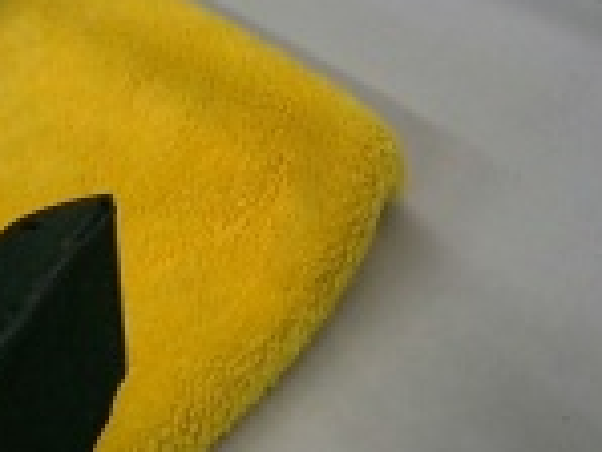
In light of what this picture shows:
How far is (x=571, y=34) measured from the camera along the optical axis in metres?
0.197

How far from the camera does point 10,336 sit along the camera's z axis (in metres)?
0.072

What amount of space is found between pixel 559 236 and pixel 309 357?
0.054 meters

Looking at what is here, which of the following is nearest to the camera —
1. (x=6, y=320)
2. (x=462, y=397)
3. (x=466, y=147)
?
(x=6, y=320)

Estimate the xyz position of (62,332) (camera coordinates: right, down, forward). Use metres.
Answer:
(-0.022, 0.010, 0.082)

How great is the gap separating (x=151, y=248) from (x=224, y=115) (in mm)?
32

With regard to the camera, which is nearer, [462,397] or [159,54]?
[462,397]

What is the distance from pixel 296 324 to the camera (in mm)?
167

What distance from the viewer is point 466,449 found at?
5.95 inches

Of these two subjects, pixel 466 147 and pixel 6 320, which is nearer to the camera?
pixel 6 320

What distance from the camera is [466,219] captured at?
17.6cm

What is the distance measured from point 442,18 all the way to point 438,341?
0.280 ft

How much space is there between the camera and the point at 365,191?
0.173 m

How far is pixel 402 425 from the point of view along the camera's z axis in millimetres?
156

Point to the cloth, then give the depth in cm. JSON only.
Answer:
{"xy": [98, 131], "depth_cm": 19.8}

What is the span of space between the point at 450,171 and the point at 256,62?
47 millimetres

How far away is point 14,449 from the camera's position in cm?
7.3

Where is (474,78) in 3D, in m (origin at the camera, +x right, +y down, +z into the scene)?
(0.039, -0.033, 0.196)
